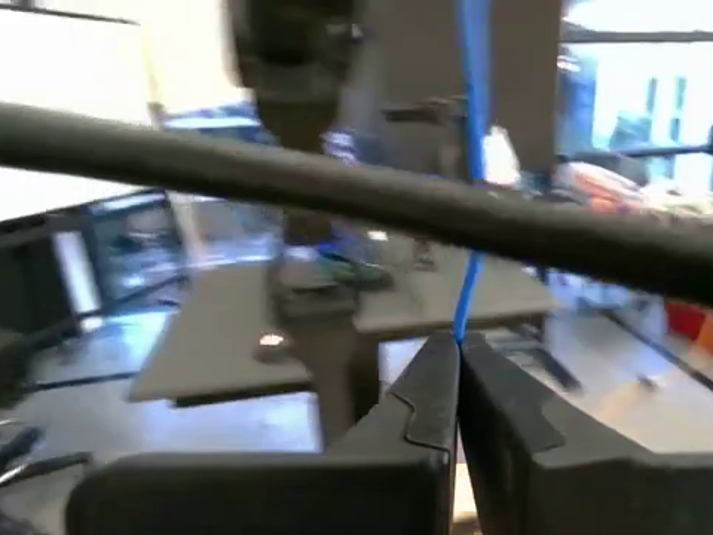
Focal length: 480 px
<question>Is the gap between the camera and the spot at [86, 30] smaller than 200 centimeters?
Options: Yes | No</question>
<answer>No</answer>
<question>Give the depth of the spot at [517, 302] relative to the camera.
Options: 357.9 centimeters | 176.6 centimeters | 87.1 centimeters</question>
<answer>87.1 centimeters</answer>
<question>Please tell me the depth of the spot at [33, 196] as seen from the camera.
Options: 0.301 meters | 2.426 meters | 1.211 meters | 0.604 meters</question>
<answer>2.426 meters</answer>
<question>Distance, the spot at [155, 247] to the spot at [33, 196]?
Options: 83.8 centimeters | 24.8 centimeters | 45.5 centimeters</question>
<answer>83.8 centimeters</answer>
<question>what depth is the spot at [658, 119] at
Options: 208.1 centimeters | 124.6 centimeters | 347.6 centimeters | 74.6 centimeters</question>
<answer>347.6 centimeters</answer>
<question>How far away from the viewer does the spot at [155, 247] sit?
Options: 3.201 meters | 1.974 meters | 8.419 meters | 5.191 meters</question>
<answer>3.201 meters</answer>
